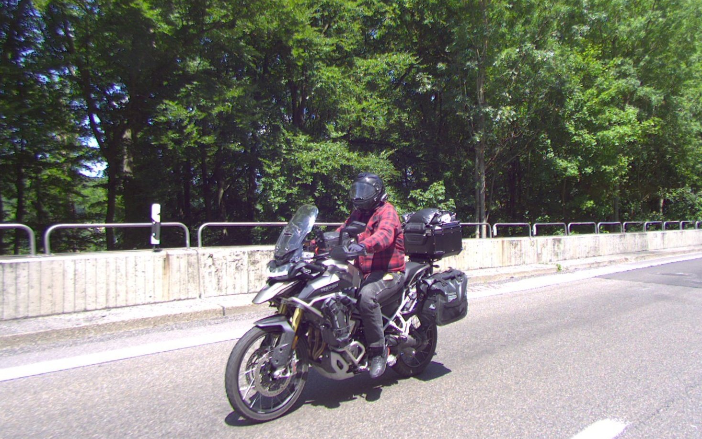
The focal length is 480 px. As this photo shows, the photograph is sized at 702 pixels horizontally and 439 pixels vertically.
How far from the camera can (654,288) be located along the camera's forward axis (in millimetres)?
9767

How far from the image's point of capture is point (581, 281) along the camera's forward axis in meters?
10.6

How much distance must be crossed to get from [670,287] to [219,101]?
10.7m

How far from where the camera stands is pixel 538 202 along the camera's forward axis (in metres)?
24.6

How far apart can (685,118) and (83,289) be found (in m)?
28.5

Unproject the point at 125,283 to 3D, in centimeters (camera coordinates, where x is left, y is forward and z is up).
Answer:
(308, 642, -84)

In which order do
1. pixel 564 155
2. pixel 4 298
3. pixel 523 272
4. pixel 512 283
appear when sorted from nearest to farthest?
pixel 4 298, pixel 512 283, pixel 523 272, pixel 564 155

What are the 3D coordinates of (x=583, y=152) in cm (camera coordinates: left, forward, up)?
(-1076, 2227, 301)

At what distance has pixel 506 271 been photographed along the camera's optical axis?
11.2 metres

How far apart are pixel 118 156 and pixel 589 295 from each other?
15715 mm

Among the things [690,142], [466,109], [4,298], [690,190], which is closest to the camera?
[4,298]

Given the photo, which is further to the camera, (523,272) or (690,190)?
(690,190)

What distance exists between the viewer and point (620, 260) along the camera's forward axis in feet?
50.3

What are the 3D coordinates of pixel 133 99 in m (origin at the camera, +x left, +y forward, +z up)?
(5.91, 12.71, 3.14)

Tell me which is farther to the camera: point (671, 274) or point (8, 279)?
point (671, 274)

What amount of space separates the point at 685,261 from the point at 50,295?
1691 centimetres

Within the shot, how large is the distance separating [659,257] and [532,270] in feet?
25.7

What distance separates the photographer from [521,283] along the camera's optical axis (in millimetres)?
10267

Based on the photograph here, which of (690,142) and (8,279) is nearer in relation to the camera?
(8,279)

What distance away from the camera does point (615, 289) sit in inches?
371

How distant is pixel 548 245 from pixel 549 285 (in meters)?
4.24

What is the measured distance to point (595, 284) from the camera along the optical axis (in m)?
10.2

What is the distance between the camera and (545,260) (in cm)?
1355
